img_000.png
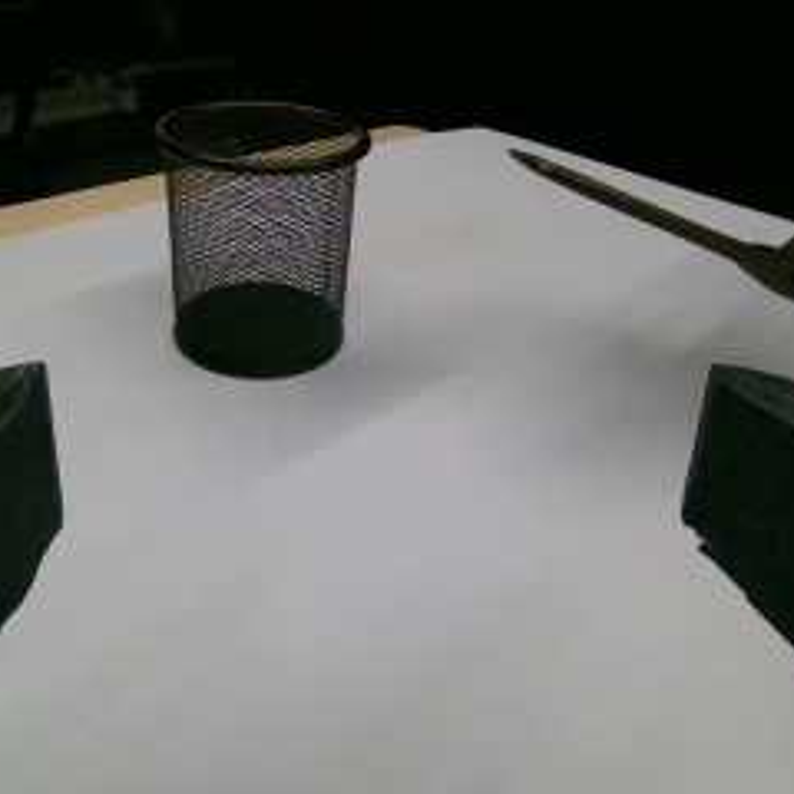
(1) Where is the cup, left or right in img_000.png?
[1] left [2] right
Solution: 1
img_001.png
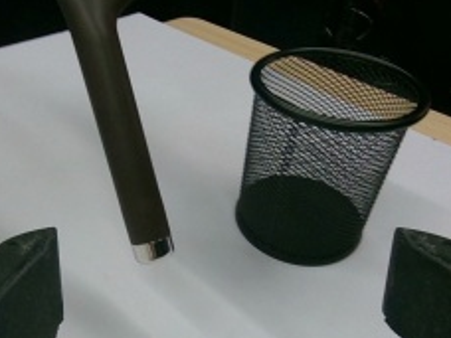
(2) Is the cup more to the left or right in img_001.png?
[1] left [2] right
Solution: 2
